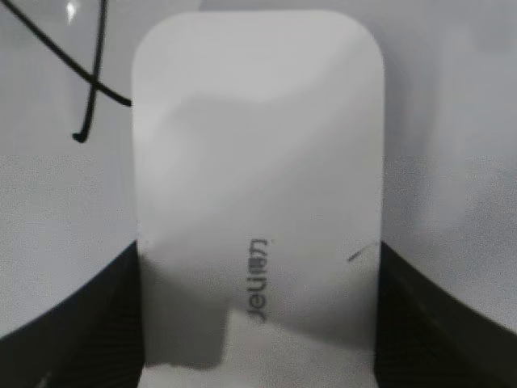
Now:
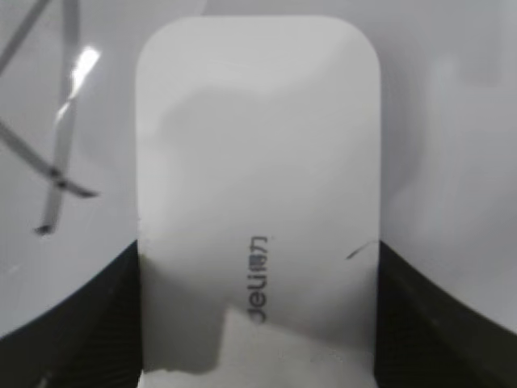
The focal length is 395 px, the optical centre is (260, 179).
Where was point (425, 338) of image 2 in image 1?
on the gripper
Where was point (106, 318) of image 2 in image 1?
on the gripper
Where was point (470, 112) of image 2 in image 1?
out of view
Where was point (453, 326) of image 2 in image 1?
on the gripper
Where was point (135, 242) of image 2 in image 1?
on the gripper
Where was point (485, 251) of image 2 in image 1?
out of view
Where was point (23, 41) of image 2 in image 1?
out of view
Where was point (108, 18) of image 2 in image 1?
out of view
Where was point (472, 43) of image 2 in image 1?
out of view
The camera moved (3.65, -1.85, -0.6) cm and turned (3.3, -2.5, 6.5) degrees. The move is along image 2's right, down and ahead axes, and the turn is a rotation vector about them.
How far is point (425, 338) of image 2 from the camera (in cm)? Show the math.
In image 1: it moves with the camera, so can't triangulate
Depth ≈ 7.6 cm
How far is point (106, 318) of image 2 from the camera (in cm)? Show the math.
In image 1: it moves with the camera, so can't triangulate
Depth ≈ 7.8 cm
